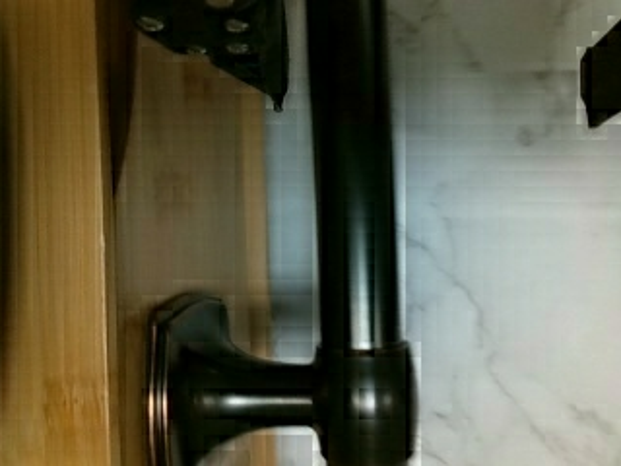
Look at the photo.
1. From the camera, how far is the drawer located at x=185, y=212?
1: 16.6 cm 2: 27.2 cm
1: 16.6 cm
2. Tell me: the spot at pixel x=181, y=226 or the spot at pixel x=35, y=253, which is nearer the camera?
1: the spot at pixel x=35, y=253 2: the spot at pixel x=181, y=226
1: the spot at pixel x=35, y=253
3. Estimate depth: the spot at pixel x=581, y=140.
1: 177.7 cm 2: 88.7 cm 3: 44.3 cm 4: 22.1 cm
4: 22.1 cm
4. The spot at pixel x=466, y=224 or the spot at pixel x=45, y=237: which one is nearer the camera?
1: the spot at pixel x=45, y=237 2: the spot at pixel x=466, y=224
1: the spot at pixel x=45, y=237
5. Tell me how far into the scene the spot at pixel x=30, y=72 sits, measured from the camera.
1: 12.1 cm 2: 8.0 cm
1: 12.1 cm
